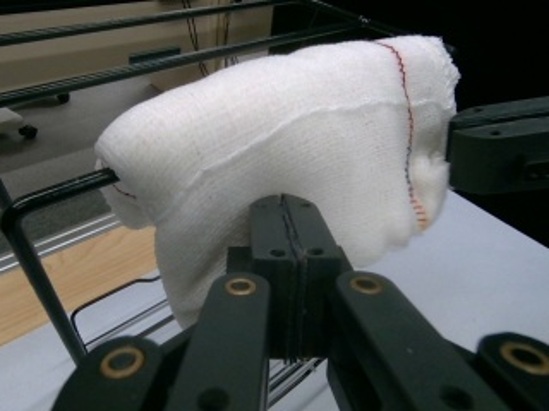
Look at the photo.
(1) Between point [486, 240] and point [434, 113], what's the distance?
A) 420 mm
B) 268 mm
Solution: A)
(2) Of point [48, 43] and point [258, 363], which sits deeper in the scene?
A) point [48, 43]
B) point [258, 363]
Solution: A)
(3) What's the z-distance of point [434, 113] from the camera?
A) 79 mm
B) 142 mm
C) 254 mm
D) 456 mm
Solution: B)
(4) Could you estimate how far point [355, 232] is from the camera?
A) 75 mm
B) 122 mm
Solution: B)
(5) How far apart are point [440, 197] and point [48, 43] in real space, point to point?
A) 1308 mm
B) 647 mm
Solution: A)
